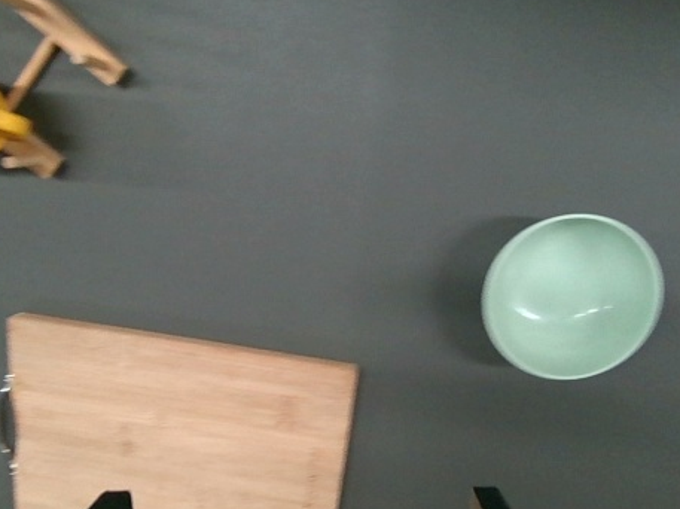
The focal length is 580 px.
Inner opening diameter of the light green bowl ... 12.5 cm
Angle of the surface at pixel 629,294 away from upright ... 41 deg
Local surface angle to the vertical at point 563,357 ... 38 deg
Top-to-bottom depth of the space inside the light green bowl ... 4.1 cm
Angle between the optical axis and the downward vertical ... 11 deg
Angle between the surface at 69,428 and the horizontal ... 1 deg
